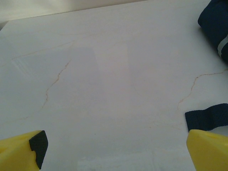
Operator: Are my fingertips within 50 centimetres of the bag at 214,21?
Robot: yes
